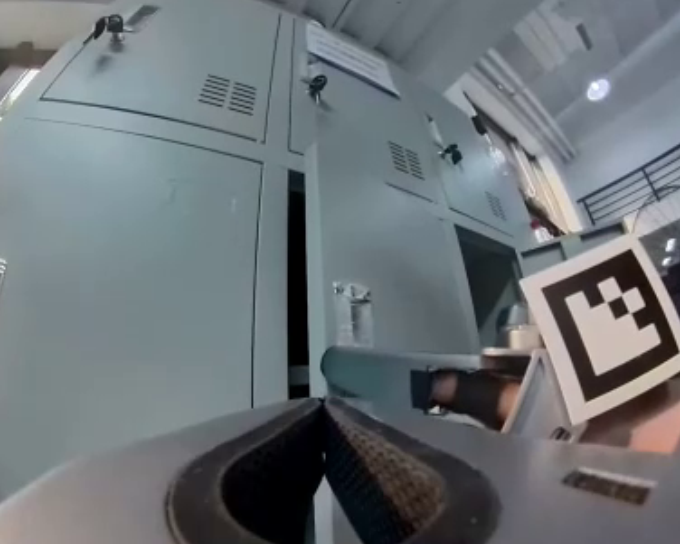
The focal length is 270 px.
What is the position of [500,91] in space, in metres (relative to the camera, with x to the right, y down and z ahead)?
(2.694, -2.983, 3.707)

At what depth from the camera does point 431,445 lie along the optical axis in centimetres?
6.9

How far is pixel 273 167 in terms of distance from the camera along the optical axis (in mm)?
284

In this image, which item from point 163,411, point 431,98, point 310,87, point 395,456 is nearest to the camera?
point 395,456

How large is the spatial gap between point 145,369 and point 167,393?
23 millimetres

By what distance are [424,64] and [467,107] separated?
1.318 m

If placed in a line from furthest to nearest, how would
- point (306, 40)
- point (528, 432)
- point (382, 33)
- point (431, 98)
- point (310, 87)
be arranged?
point (382, 33) > point (431, 98) > point (306, 40) > point (310, 87) > point (528, 432)

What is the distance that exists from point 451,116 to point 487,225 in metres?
0.346

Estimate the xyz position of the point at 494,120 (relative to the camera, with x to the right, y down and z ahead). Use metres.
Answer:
(2.750, -2.658, 4.117)

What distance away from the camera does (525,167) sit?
4295 millimetres

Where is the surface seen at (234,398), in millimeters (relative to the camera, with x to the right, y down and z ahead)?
(-80, 97, 188)

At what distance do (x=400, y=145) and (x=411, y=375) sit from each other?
1.371 feet

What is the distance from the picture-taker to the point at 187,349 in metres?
0.183

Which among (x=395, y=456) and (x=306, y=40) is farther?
(x=306, y=40)

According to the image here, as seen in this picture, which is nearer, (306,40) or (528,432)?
(528,432)

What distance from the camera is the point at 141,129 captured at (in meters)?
0.215

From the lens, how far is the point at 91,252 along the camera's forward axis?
0.537 ft

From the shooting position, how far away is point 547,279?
10.4 cm

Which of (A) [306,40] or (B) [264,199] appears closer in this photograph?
(B) [264,199]

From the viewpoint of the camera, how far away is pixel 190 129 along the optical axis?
245 millimetres

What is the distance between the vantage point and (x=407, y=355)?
5.43 inches

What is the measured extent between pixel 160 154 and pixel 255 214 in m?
0.112
